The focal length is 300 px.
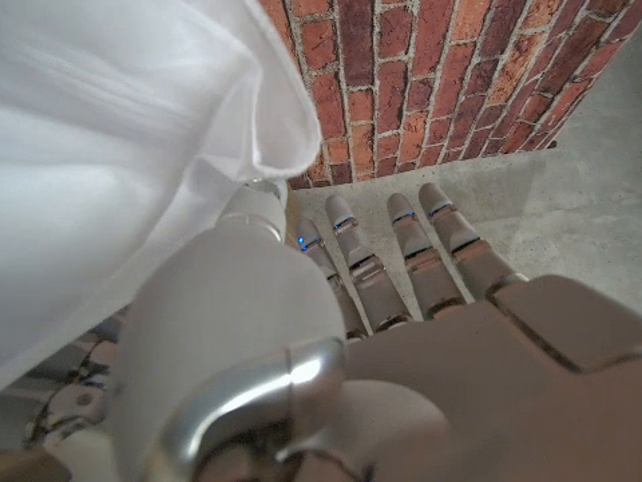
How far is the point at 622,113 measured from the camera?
95.0 centimetres

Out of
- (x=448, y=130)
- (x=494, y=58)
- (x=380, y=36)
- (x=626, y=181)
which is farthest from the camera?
(x=626, y=181)

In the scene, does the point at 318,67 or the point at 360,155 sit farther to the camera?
the point at 360,155

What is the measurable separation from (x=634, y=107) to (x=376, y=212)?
98.9 centimetres

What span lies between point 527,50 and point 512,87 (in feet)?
0.318

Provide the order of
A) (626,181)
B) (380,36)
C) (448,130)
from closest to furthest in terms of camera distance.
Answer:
(380,36) < (448,130) < (626,181)

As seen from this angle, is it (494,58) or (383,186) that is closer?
(494,58)

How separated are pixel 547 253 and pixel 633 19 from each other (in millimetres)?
565

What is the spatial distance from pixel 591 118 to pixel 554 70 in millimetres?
532

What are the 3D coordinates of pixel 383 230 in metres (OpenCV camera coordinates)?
(0.204, -0.029, 0.944)

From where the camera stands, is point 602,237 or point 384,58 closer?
point 384,58

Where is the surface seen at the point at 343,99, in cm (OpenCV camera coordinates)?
(5.1, -27.9, 64.7)

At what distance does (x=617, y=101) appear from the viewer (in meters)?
0.965

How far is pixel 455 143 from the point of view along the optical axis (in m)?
0.837

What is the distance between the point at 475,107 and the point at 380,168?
0.289 metres

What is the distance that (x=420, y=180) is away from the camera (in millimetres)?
985

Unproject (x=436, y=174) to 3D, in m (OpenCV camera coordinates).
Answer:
(0.401, -0.209, 0.992)

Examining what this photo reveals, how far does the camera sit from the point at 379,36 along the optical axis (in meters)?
0.524

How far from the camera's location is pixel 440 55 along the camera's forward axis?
0.568 m

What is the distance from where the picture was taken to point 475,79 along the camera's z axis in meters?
0.631

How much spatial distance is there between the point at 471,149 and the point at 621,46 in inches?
14.49

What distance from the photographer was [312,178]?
909mm

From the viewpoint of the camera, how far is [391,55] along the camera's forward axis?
0.559 meters
